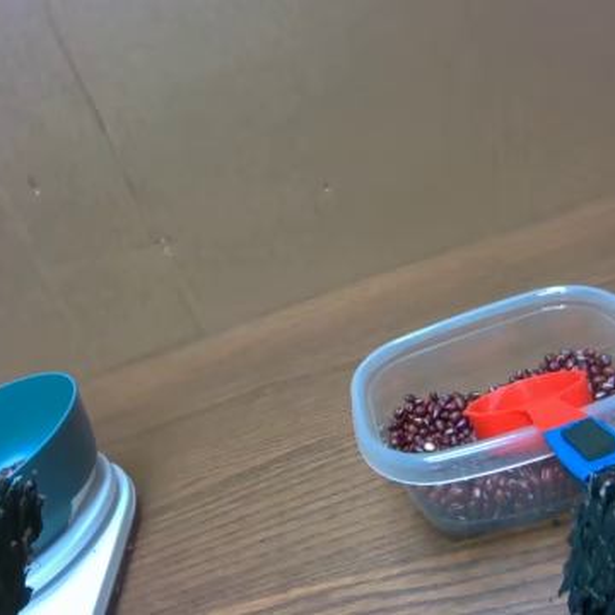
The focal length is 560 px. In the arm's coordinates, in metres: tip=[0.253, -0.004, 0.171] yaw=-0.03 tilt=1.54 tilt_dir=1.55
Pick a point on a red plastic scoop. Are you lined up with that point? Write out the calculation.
Red plastic scoop: at (540, 402)
Spot straight below the gripper: below the picture
Offset right in the picture ≈ 0.072 m
Offset up in the picture ≈ 0.144 m
Picture right, in the arm's axes = (cos(yaw), sin(yaw)) = (cos(-0.03), sin(-0.03)) = (1.000, -0.030)
Picture up, in the arm's axes = (-sin(yaw), cos(yaw)) = (0.030, 1.000)
Move = offset right · picture right + offset up · picture up = 0.072 · (1.000, -0.030) + 0.144 · (0.030, 1.000) = (0.076, 0.142) m
Goal = tip + move = (0.253, -0.004) + (0.076, 0.142) = (0.329, 0.138) m
Distance to move = √(0.076² + 0.142²) = 0.161 m
Lined up (within 0.02 m)? 0.161 ≥ 0.02, so no
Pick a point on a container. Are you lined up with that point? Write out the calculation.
Container: at (487, 486)
Spot straight below the gripper: below the picture
Offset right in the picture ≈ 0.036 m
Offset up in the picture ≈ 0.123 m
Picture right, in the arm's axes = (cos(yaw), sin(yaw)) = (cos(-0.03), sin(-0.03)) = (1.000, -0.030)
Picture up, in the arm's axes = (-sin(yaw), cos(yaw)) = (0.030, 1.000)
Move = offset right · picture right + offset up · picture up = 0.036 · (1.000, -0.030) + 0.123 · (0.030, 1.000) = (0.040, 0.122) m
Goal = tip + move = (0.253, -0.004) + (0.040, 0.122) = (0.293, 0.118) m
Distance to move = √(0.040² + 0.122²) = 0.128 m
Lined up (within 0.02 m)? 0.128 ≥ 0.02, so no
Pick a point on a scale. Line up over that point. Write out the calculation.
Scale: at (72, 573)
Spot straight below the gripper: below the picture
Offset right in the picture ≈ -0.218 m
Offset up in the picture ≈ 0.160 m
Picture right, in the arm's axes = (cos(yaw), sin(yaw)) = (cos(-0.03), sin(-0.03)) = (1.000, -0.030)
Picture up, in the arm's axes = (-sin(yaw), cos(yaw)) = (0.030, 1.000)
Move = offset right · picture right + offset up · picture up = -0.218 · (1.000, -0.030) + 0.160 · (0.030, 1.000) = (-0.213, 0.167) m
Goal = tip + move = (0.253, -0.004) + (-0.213, 0.167) = (0.040, 0.163) m
Distance to move = √((-0.213)² + 0.167²) = 0.271 m
Lined up already (within 0.02 m)? 0.271 ≥ 0.02, so no
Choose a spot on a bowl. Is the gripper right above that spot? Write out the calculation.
Bowl: at (24, 424)
Spot straight below the gripper: below the picture
Offset right in the picture ≈ -0.289 m
Offset up in the picture ≈ 0.280 m
Picture right, in the arm's axes = (cos(yaw), sin(yaw)) = (cos(-0.03), sin(-0.03)) = (1.000, -0.030)
Picture up, in the arm's axes = (-sin(yaw), cos(yaw)) = (0.030, 1.000)
Move = offset right · picture right + offset up · picture up = -0.289 · (1.000, -0.030) + 0.280 · (0.030, 1.000) = (-0.281, 0.289) m
Goal = tip + move = (0.253, -0.004) + (-0.281, 0.289) = (-0.028, 0.285) m
Distance to move = √((-0.281)² + 0.289²) = 0.403 m
Lined up (within 0.02 m)? 0.403 ≥ 0.02, so no
